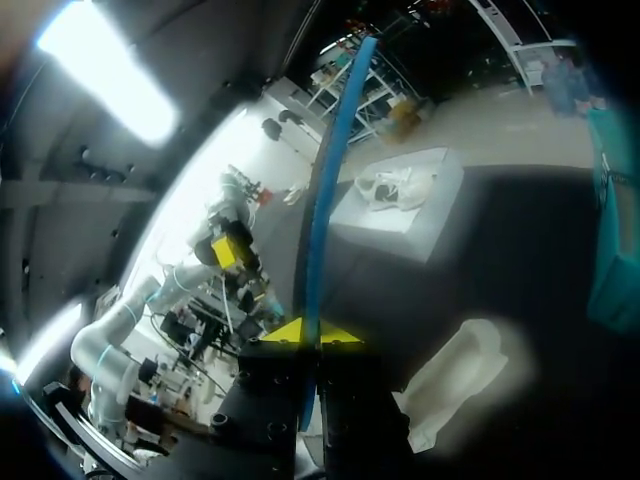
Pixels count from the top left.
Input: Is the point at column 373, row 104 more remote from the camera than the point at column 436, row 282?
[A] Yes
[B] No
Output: [A] Yes
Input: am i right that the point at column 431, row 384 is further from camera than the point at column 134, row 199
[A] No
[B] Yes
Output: [A] No
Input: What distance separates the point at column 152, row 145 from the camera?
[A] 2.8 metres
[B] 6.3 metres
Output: [A] 2.8 metres
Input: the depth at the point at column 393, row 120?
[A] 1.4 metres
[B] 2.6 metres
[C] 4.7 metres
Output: [B] 2.6 metres
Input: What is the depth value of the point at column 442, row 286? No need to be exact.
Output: 0.3 metres
